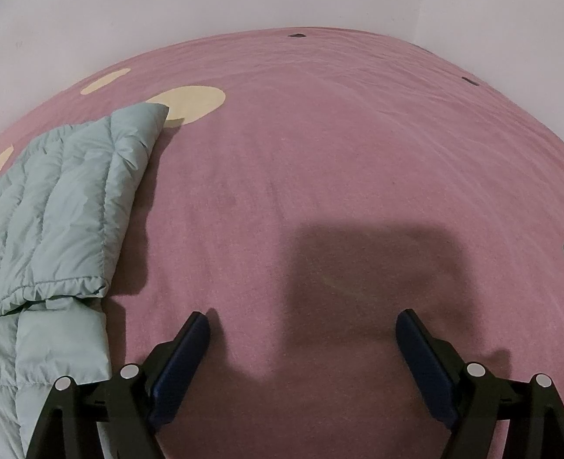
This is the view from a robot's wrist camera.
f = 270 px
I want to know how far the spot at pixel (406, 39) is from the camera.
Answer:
640 mm, roughly.
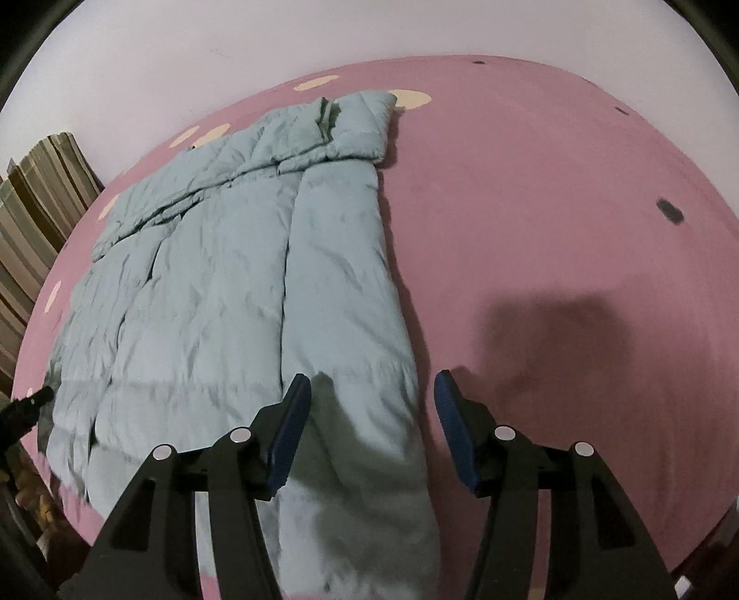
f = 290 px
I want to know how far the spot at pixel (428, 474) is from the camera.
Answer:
109 mm, roughly.
